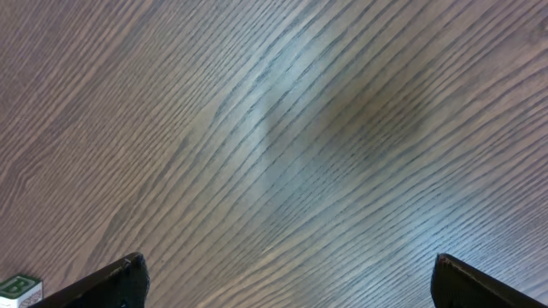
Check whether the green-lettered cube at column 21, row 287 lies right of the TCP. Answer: no
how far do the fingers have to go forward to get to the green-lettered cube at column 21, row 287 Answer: approximately 5.8 inches
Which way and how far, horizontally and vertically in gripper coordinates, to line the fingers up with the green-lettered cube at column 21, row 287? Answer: 10.9 inches left and 6.8 inches down
